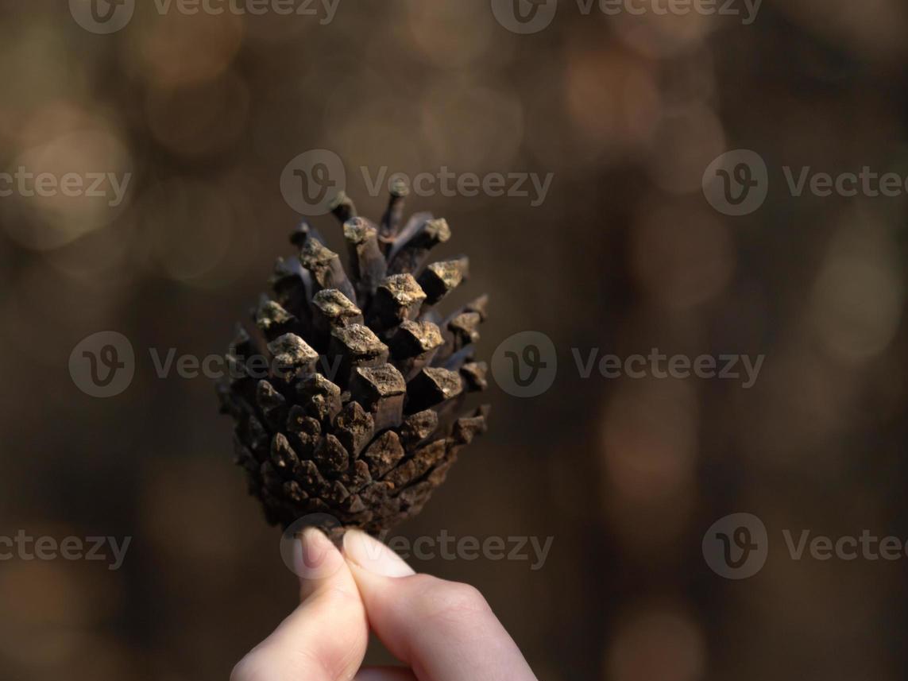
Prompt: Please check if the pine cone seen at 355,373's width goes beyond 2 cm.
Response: Yes

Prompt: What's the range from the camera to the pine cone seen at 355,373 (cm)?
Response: 17 cm

